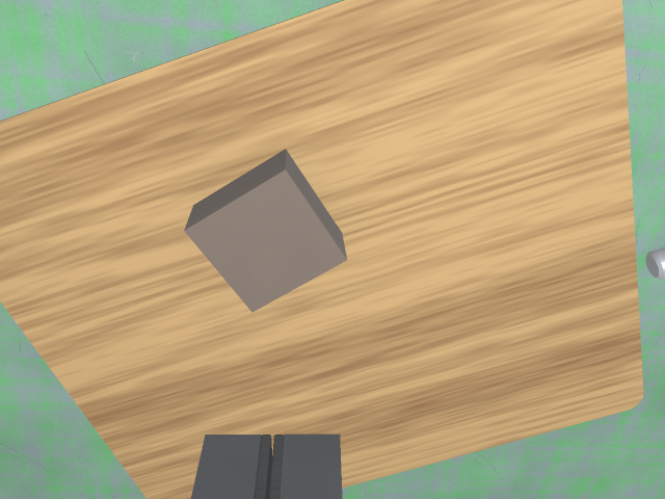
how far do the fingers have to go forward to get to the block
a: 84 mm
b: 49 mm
a

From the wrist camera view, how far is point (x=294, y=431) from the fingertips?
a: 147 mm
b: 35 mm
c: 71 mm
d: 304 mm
a

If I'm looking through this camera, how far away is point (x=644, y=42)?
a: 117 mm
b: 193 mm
b

